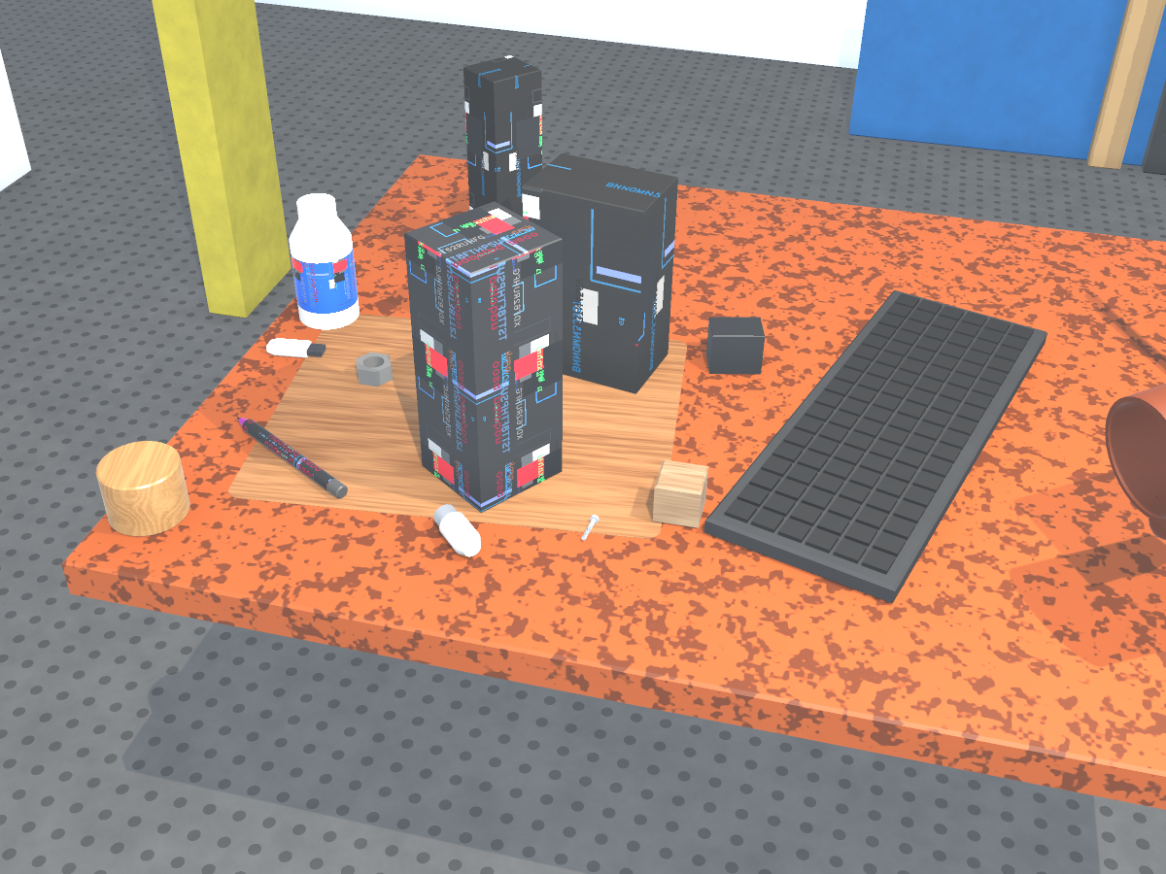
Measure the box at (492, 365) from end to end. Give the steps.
True size ≈ 19.6 cm
Edges: (480, 207), (503, 500)
Size in pixels = √((503 - 480)² + (500 - 207)²) = 294 px
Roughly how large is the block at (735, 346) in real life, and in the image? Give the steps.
True size ≈ 4.4 cm
Edges: (735, 317), (735, 373)
Size in pixels = 373 - 317 = 56 px
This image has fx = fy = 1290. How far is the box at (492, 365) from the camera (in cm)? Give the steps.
Depth = focal length × true size / size in pixels = 1290 × 19.6 / 294 = 86.0 cm
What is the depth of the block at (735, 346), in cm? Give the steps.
Depth = focal length × true size / size in pixels = 1290 × 4.4 / 56 = 101.4 cm
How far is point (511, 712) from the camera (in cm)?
164.5
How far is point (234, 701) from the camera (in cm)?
165.4
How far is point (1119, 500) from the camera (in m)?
0.886
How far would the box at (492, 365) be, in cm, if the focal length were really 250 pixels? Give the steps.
Depth = focal length × true size / size in pixels = 250 × 19.6 / 294 = 16.7 cm
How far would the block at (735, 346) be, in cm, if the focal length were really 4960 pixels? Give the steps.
Depth = focal length × true size / size in pixels = 4960 × 4.4 / 56 = 389.7 cm
